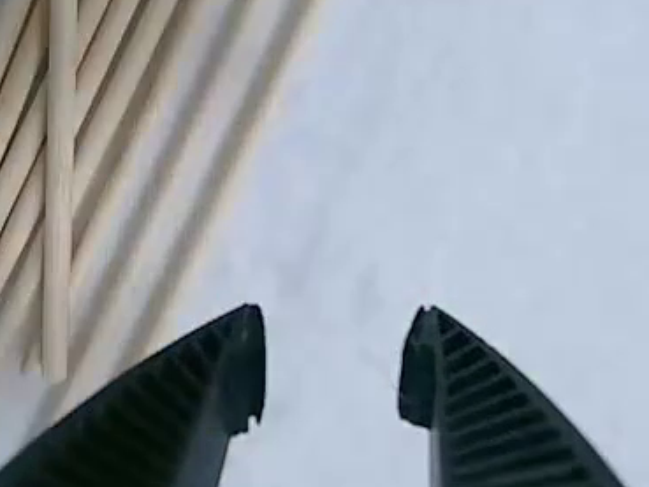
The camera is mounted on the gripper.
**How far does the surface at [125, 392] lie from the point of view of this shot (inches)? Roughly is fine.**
4 in

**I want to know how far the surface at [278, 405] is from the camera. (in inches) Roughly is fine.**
8 in

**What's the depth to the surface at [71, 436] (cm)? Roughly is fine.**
10 cm

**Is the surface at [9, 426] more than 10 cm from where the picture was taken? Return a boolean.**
true

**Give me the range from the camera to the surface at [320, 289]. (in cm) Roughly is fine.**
21 cm

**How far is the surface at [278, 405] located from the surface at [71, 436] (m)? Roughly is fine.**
0.12 m

